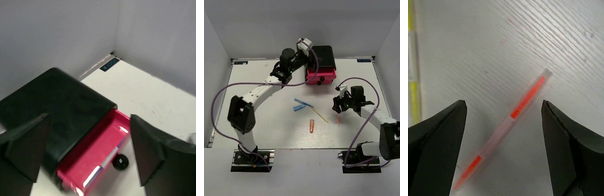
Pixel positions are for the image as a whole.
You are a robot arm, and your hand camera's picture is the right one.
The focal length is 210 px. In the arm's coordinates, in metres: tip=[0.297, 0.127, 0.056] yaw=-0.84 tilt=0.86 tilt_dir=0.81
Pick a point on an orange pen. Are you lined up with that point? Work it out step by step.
Orange pen: at (512, 124)
Going straight down, the gripper lands at: (510, 98)
Gap right in the image ≈ 0.002 m
Gap up in the image ≈ -0.025 m
Image right, in the arm's axes = (cos(yaw), sin(yaw)) = (cos(-0.84), sin(-0.84)) = (0.667, -0.745)
Image up, in the arm's axes = (-sin(yaw), cos(yaw)) = (0.745, 0.667)
Move = gap right * image right + gap up * image up = 0.002 * (0.667, -0.745) + (-0.025) * (0.745, 0.667) = (-0.017, -0.018) m
Goal = tip + move = (0.297, 0.127) + (-0.017, -0.018) = (0.280, 0.109) m
Distance to move = sqrt((-0.017)^2 + (-0.018)^2) = 0.025 m
Lined up (within 0.02 m)? 0.025 >= 0.02, so no
